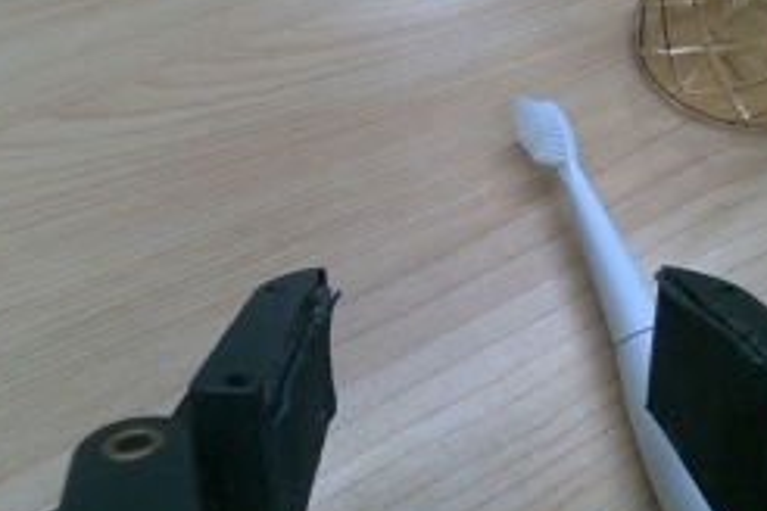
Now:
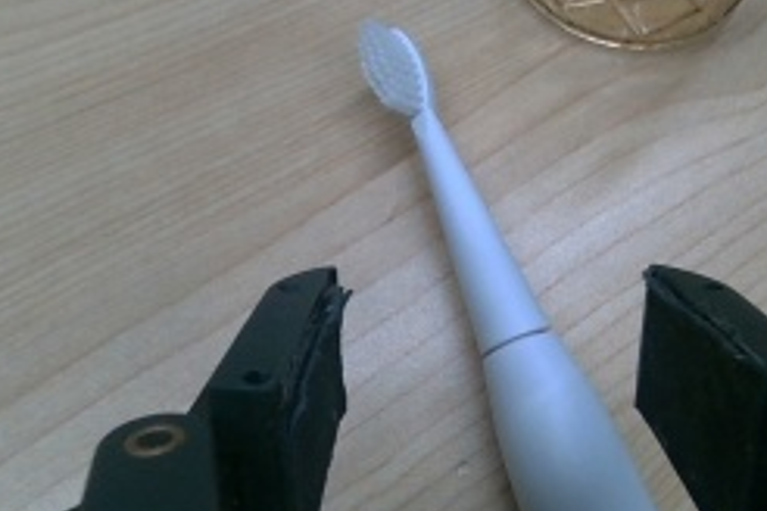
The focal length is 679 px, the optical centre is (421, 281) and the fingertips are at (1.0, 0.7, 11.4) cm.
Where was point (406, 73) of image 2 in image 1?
[553, 135]
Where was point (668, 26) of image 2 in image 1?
[765, 113]
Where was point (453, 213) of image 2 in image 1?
[595, 240]
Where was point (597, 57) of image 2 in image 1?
[707, 133]
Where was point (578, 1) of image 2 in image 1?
[694, 89]
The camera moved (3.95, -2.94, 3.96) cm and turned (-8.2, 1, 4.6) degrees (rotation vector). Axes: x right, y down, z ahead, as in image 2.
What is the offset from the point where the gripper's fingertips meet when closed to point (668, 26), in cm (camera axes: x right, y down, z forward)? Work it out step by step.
Same point in image 1: (765, 113)
Lens distortion: small
With the camera's turn undone = (765, 113) rotated by (8.2, -1, -4.6) degrees = (748, -21)
Parallax in x = 748 − 668 = 80 px
Pixels from centre = 748 − 421 = 327 px
Depth = (focal length × move right − pixels from centre × move ahead) ÷ parallax = (679 × 3.95 − 327 × 3.96) ÷ 80 = (2682.05 − 1294.92) ÷ 80 = 1387.13 ÷ 80 = 17.3 cm
Right of the camera = (x − centre x) × depth ÷ focal length = (668 − 421) × 17.3 ÷ 679 = 6.3 cm
Down from the camera = (y − centre y) × depth ÷ focal length = (26 − 281) × 17.3 ÷ 679 = -6.5 cm
Offset = (right, down, depth) − fingertips = (6.3, -6.5, 17.3) − (1.0, 0.7, 11.4) = (5.3, -7.2, 5.9) cm
Would the fingertips close on that exact spot? no
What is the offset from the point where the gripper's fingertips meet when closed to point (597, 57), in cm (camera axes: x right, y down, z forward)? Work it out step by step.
Same point in image 1: (707, 133)
Lens distortion: small
With the camera's turn undone = (707, 133) rotated by (8.2, -1, -4.6) degrees = (689, 5)
Parallax in x = 689 − 597 = 92 px
Pixels from centre = 689 − 421 = 268 px
Depth = (focal length × move right − pixels from centre × move ahead) ÷ parallax = (679 × 3.95 − 268 × 3.96) ÷ 92 = (2682.05 − 1061.28) ÷ 92 = 1620.77 ÷ 92 = 17.6 cm
Right of the camera = (x − centre x) × depth ÷ focal length = (597 − 421) × 17.6 ÷ 679 = 4.6 cm
Down from the camera = (y − centre y) × depth ÷ focal length = (57 − 281) × 17.6 ÷ 679 = -5.8 cm
Offset = (right, down, depth) − fingertips = (4.6, -5.8, 17.6) − (1.0, 0.7, 11.4) = (3.6, -6.5, 6.2) cm
Would the fingertips close on that exact spot? no
